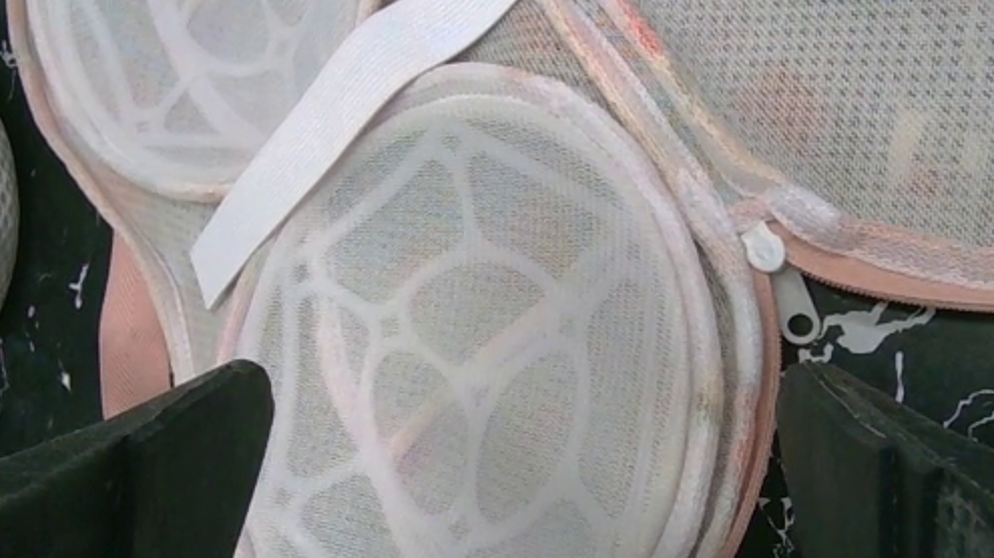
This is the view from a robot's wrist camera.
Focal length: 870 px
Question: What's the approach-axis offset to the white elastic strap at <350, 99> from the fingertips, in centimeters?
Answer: Around 9.5 centimeters

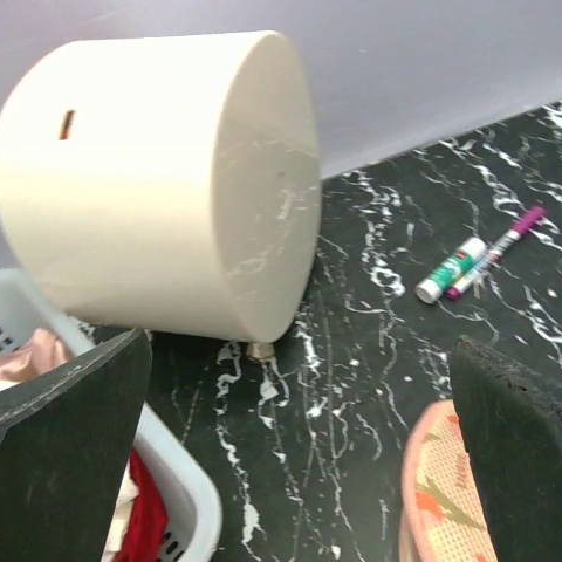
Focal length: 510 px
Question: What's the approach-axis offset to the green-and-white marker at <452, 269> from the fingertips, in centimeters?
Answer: Around 23.1 centimeters

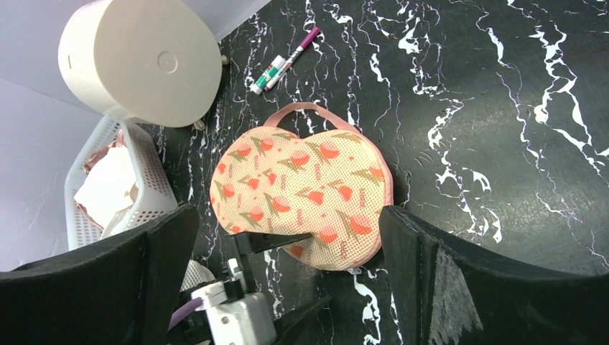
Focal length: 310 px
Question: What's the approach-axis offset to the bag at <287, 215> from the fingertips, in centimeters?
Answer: Around 14.4 centimeters

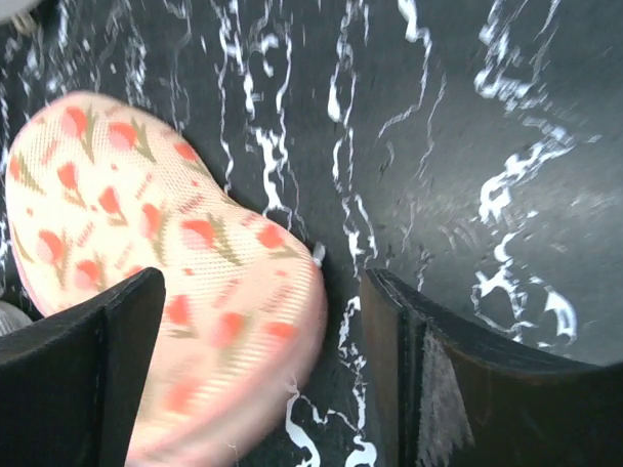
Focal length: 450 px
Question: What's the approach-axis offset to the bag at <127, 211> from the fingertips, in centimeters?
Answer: Around 13.7 centimeters

